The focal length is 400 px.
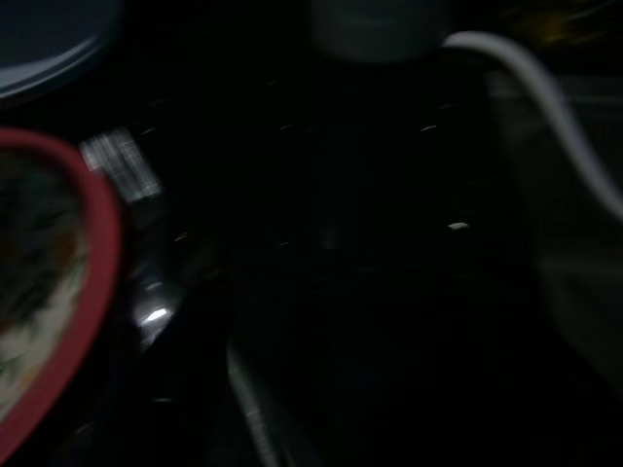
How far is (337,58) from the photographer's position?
299 millimetres

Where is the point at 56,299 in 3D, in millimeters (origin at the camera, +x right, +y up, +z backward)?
(-111, -29, -170)

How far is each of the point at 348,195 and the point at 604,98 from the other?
0.811ft

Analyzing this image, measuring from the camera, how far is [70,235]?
0.187 metres

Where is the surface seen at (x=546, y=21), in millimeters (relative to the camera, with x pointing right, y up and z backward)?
(186, 170, -316)

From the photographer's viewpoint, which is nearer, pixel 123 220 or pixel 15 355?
pixel 15 355

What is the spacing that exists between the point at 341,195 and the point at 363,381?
10.2cm

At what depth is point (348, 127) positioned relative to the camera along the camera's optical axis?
0.255m

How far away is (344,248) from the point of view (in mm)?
200

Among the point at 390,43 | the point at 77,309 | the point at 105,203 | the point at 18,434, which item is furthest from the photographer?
the point at 390,43

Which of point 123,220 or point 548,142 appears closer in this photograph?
point 123,220

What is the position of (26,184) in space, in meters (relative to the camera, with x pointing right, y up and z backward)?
(-0.150, 0.025, -0.205)

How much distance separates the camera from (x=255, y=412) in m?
0.153

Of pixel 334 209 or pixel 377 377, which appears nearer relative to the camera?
pixel 377 377

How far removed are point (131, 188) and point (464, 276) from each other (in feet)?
0.599

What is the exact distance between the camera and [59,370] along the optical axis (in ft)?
0.479

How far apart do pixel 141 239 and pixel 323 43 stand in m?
0.202

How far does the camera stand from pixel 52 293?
0.562ft

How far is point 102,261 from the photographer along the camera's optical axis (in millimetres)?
174

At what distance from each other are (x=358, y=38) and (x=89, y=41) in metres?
0.190

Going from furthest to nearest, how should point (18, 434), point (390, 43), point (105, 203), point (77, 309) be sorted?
point (390, 43) > point (105, 203) > point (77, 309) > point (18, 434)

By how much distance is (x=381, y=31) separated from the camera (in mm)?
269

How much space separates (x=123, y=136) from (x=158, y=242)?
0.091 meters
